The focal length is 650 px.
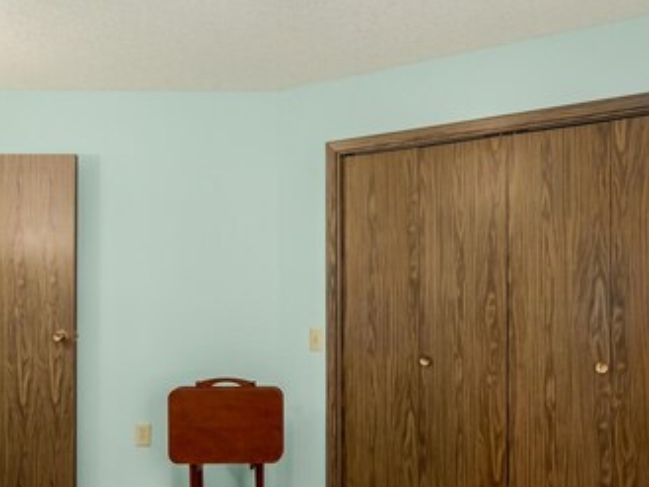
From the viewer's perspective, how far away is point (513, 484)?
287 cm

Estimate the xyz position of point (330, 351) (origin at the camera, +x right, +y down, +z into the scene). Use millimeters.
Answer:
(22, 551, 3267)

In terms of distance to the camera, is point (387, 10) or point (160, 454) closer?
point (387, 10)

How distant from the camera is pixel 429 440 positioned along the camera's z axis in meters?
3.05

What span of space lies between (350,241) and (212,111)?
40.0 inches

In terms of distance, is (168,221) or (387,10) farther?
(168,221)

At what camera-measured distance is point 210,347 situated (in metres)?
3.36

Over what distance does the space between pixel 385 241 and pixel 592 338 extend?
994mm

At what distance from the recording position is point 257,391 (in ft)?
9.85

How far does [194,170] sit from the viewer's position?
11.3 feet

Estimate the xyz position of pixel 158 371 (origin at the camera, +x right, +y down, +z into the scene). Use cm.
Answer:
(-88, 68, 331)

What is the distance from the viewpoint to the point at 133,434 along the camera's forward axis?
3245 mm

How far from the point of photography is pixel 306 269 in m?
3.37

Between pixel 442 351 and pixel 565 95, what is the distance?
1.21 m

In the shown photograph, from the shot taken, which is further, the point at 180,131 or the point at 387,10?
the point at 180,131

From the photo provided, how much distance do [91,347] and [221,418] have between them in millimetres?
859

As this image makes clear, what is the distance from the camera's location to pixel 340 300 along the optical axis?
3.29 metres

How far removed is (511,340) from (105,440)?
207 cm

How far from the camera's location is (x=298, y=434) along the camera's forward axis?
3.29 metres

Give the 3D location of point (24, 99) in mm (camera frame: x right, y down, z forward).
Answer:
(-1594, -762, 3370)

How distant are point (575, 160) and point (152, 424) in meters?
2.34
